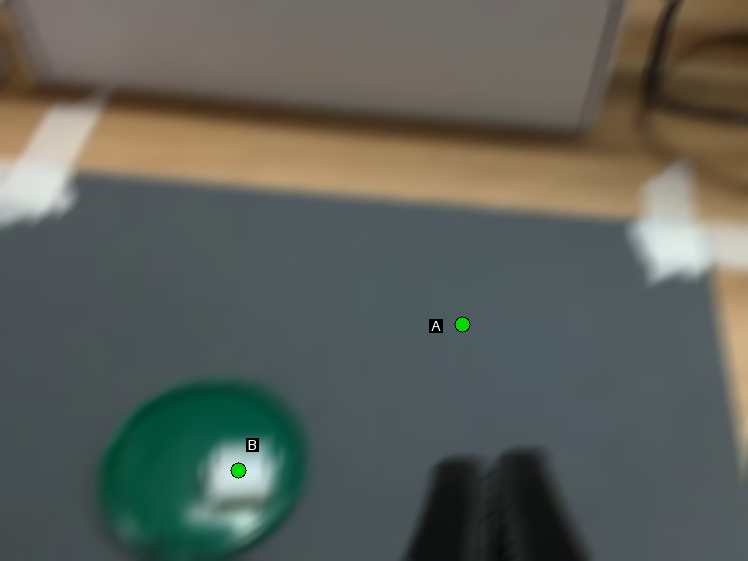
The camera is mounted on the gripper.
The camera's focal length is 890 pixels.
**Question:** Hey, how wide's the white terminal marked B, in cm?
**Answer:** 3.1 centimeters

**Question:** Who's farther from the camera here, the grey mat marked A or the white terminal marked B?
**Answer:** The grey mat

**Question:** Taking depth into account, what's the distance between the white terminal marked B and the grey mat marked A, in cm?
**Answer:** 13.3 centimeters

